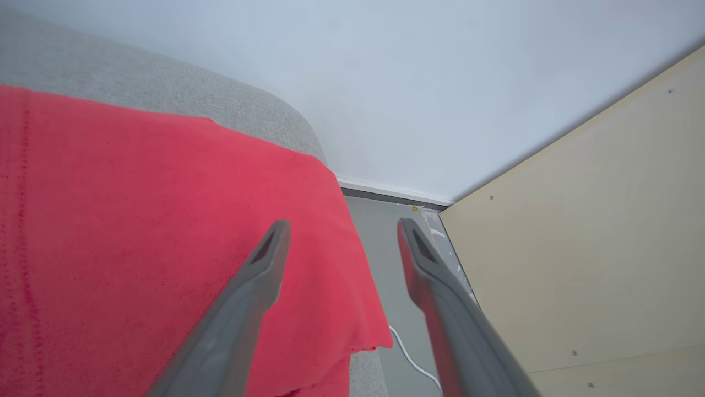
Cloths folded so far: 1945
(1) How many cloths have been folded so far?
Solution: So far, 1945 cloths have been folded.
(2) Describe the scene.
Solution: A red cloth is draped over a grey, fabric-like surface with a rounded corner, next to a plain pale wall. A light wooden panel stands on the right, and a white cable lies on the grey floor. Two gripper fingers reach in from the bottom of the view.
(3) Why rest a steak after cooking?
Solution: Resting lets the juices settle back into the meat, so less runs out when it is cut.
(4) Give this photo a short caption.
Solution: Gripper approaching a red cloth
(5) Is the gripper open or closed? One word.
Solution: Open
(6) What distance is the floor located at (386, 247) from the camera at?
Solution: 788 mm.
